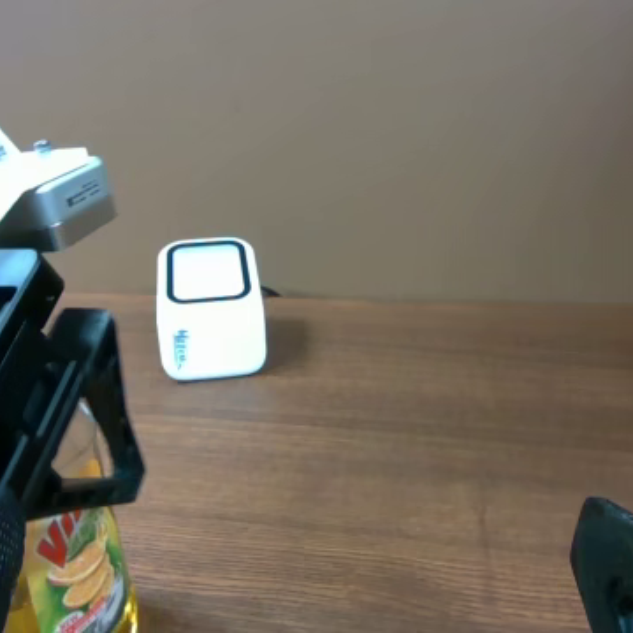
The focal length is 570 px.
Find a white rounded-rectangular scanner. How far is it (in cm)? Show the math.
Location: (208, 283)
Endpoints: (157, 312), (263, 304)
Size in the image = sqrt((263 - 157)**2 + (312 - 304)**2) = 106 px
True size ~ 8.8 cm
Distance = focal length * true size / size in the image = 570 * 8.8 / 106 = 47.3 cm
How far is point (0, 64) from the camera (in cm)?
57.2
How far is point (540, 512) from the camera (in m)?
0.345
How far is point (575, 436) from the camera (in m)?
0.409
